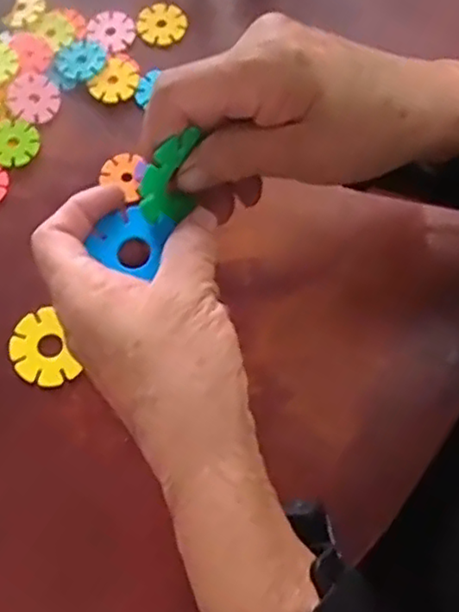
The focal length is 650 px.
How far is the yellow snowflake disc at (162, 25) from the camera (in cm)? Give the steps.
Endpoints: (135, 25), (188, 25)
Actual size ≈ 3.5 cm
Apparent size = 188 − 135 = 53 px
Depth = focal length × actual size / apparent size = 650 × 3.5 / 53 = 42.9 cm
